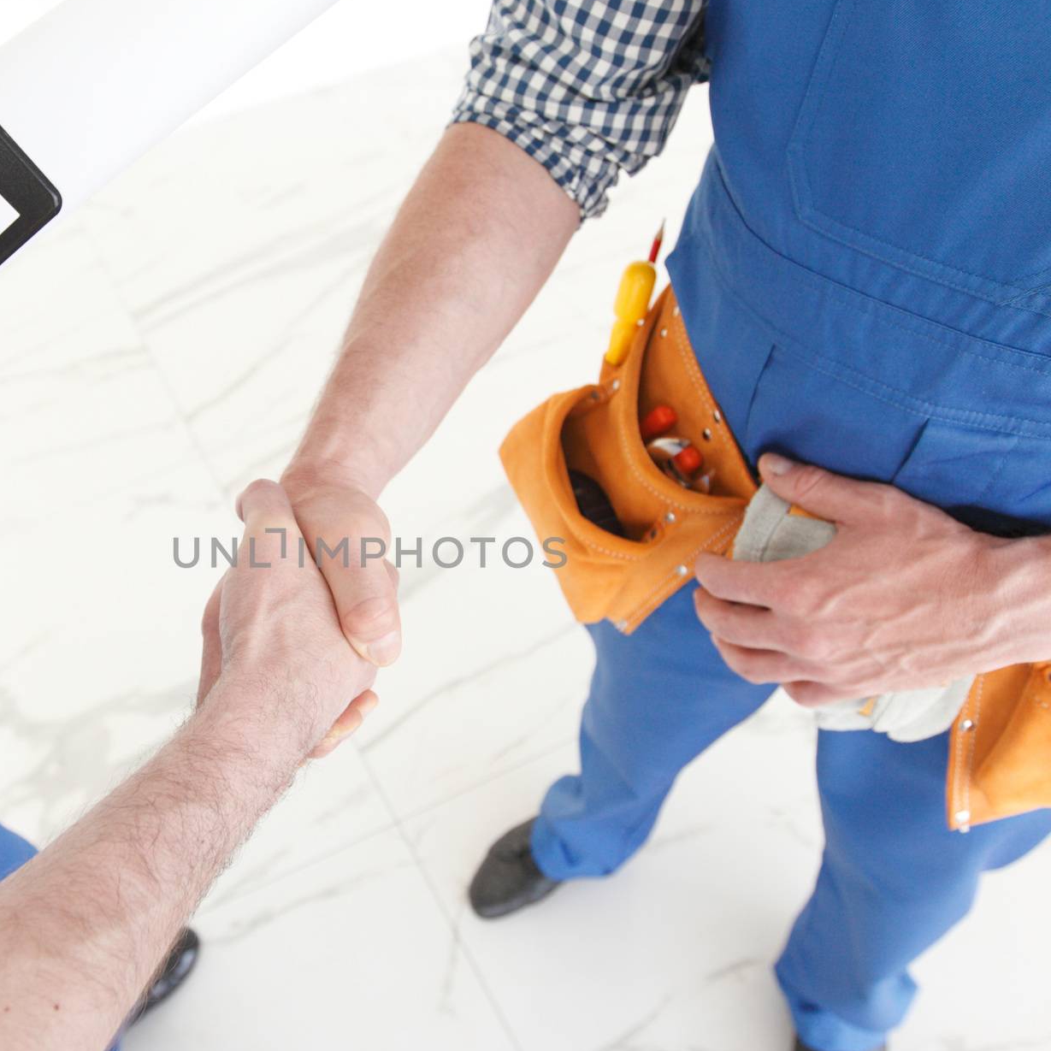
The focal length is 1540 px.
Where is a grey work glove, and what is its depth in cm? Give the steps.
Location: (864, 711)
Edges: (752, 498), (921, 736)
Apparent span = √((921 − 752)² + (736 − 498)²) = 292 px
Physical span ≈ 14.2 cm
Depth = focal length × physical span ÷ apparent span = 1540 × 14.2 ÷ 292 = 74.9 cm
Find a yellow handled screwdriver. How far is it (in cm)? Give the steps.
Location: (633, 301)
Edges: (611, 367), (663, 221)
Apparent span = √((663 − 611)² + (367 − 221)²) = 155 px
Physical span ≈ 8.1 cm
Depth = focal length × physical span ÷ apparent span = 1540 × 8.1 ÷ 155 = 80.5 cm
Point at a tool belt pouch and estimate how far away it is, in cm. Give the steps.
Location: (628, 477)
Edges: (604, 617), (664, 292)
Apparent span = √((664 − 604)² + (617 − 292)²) = 330 px
Physical span ≈ 17.4 cm
Depth = focal length × physical span ÷ apparent span = 1540 × 17.4 ÷ 330 = 81.2 cm
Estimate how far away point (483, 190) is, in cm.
77.5
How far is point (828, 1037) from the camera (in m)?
1.02
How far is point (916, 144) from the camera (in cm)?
62.3
